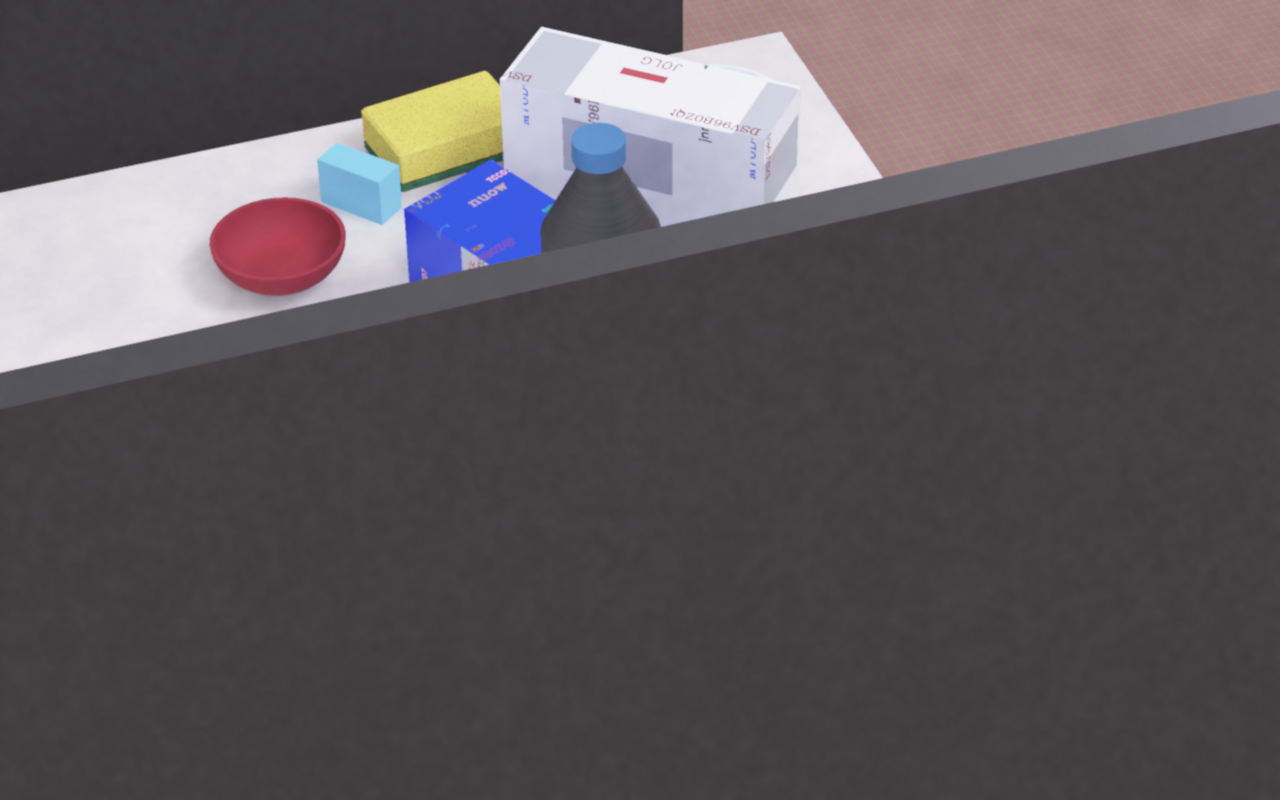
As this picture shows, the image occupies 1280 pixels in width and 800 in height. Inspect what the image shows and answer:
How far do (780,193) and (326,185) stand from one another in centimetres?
29.3

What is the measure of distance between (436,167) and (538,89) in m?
0.12

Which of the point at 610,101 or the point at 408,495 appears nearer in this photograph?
the point at 408,495

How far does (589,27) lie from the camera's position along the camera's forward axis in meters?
2.38

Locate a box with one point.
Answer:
(666,121)

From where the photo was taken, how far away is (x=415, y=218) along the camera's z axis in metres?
1.87

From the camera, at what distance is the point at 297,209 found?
196.6cm

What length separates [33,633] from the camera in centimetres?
116.7

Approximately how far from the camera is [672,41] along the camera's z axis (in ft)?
7.93

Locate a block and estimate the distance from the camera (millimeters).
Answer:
(359, 183), 1978 millimeters

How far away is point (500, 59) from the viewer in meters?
2.37

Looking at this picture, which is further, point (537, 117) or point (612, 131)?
point (537, 117)

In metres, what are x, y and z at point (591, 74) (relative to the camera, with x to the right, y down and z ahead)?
(-0.030, -0.202, 1.936)

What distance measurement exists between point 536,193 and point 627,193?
0.582 ft

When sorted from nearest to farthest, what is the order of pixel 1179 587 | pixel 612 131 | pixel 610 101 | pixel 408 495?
pixel 408 495, pixel 1179 587, pixel 612 131, pixel 610 101

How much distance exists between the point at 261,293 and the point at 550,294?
0.79m

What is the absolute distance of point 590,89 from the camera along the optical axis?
1923mm

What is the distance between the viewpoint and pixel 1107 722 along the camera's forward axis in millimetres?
1419

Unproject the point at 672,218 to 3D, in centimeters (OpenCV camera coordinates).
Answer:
(2.0, -11.3, 194.8)
